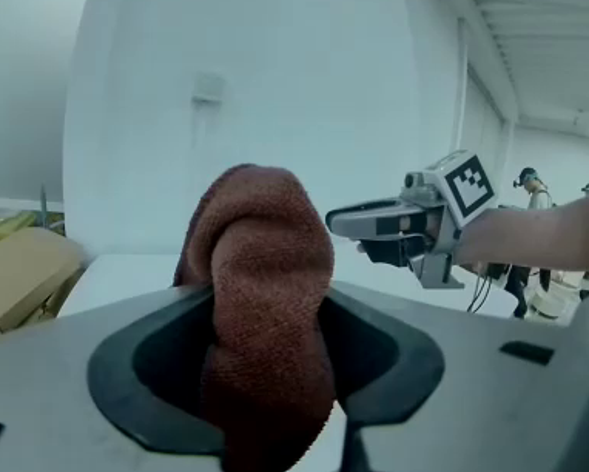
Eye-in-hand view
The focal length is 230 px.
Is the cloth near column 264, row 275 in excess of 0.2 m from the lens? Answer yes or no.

no

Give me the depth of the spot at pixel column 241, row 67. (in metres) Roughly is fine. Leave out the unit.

0.54

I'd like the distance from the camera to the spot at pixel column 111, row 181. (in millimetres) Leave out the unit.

480

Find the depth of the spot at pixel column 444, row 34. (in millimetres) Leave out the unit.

1142

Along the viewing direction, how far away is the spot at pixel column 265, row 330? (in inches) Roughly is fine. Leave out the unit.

4

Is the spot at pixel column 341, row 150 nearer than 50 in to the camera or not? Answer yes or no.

yes

